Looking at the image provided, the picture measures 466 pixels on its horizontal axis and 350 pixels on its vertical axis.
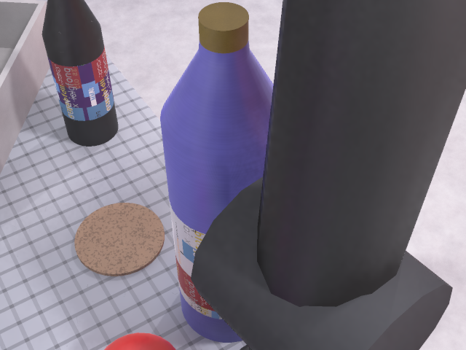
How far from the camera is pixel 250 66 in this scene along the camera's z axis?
1.315 feet

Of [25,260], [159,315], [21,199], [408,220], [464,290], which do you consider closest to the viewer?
[408,220]

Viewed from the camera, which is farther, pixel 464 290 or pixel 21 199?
pixel 464 290

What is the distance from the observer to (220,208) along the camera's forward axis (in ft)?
1.465

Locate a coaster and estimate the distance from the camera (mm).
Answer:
(119, 239), 657 mm

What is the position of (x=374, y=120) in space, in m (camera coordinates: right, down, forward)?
(0.053, -0.020, 0.244)

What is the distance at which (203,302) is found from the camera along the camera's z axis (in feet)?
1.778

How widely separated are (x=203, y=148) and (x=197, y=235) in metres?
0.090

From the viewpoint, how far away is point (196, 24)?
2140 millimetres

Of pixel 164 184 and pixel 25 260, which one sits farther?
pixel 164 184

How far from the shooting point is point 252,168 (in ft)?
1.384

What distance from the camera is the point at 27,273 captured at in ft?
2.079

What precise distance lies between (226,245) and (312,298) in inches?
2.44

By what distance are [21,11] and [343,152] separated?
2.240 feet

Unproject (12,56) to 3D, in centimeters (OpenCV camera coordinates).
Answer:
(-25.2, -13.5, 74.6)

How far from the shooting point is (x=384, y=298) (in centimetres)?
32.5

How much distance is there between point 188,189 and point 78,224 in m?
0.268

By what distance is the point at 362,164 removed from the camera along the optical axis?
10.22 inches
